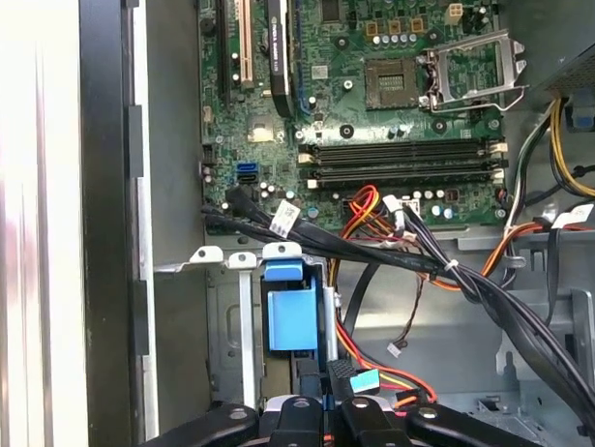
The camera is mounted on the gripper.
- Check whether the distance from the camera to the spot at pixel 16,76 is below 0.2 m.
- No.
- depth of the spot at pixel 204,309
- 0.32 m.
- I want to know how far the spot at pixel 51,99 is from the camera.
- 0.35 m.
